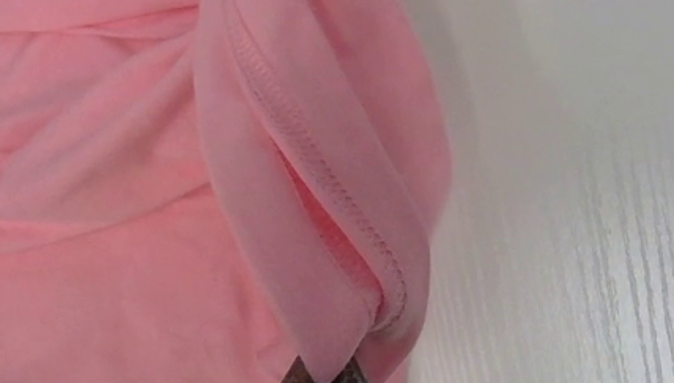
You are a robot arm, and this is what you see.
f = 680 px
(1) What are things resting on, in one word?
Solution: Table
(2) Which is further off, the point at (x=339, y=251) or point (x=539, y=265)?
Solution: Point (x=539, y=265) is more distant.
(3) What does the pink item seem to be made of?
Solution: It seems to be made of soft, smooth fabric.
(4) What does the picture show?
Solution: A pink garment or cloth with a stitched, folded edge lies on a pale surface, with the tips of a gripper at the bottom of the view.
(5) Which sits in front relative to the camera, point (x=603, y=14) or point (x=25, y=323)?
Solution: Closer: point (x=603, y=14)
